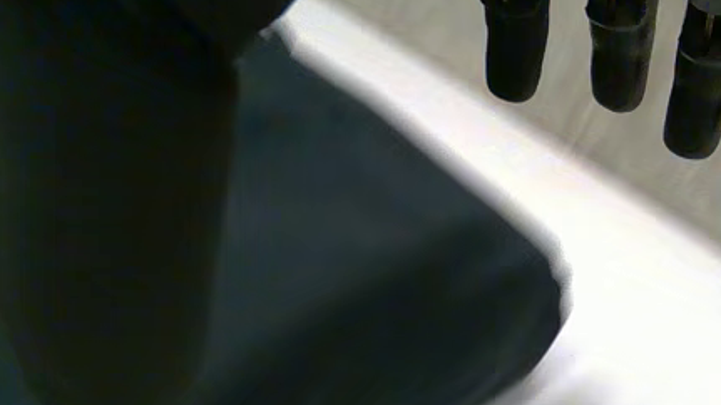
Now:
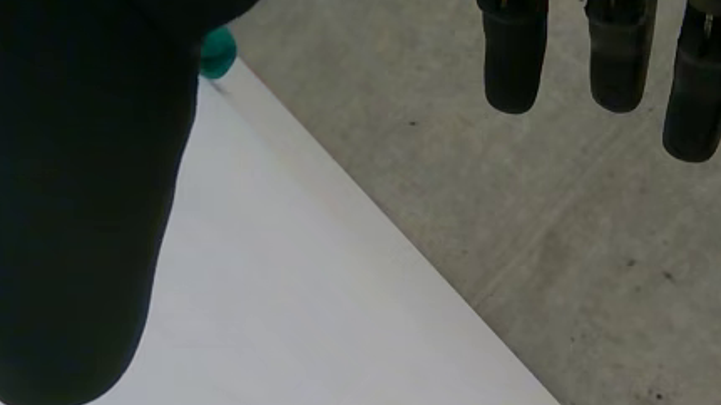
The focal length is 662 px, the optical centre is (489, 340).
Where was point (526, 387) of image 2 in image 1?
[655, 229]
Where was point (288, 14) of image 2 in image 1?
out of view
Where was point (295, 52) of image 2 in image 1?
out of view
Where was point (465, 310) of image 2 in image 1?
[562, 158]
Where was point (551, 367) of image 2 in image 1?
[677, 196]
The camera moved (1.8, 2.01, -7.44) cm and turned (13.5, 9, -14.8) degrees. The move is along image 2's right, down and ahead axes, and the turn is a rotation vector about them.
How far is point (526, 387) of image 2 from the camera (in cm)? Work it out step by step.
Match in image 1: (655, 229)
Lens distortion: small
With the camera's turn undone = (655, 229) rotated by (-13.5, -9, 14.8) degrees = (550, 417)
Disparity in y = 417 - 387 = 30 px
Pixels from centre = 417 - 340 = 77 px
Depth = (focal length * move down - pixels from centre * move ahead) / disparity = (662 * 2.01 - 77 * (-7.44)) / 30 = (1330.62 - (-572.88)) / 30 = 1903.5 / 30 = 63.5 cm
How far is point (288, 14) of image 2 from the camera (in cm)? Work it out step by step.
Match in image 1: out of view, so can't triangulate
Estimated depth ≈ 86.2 cm
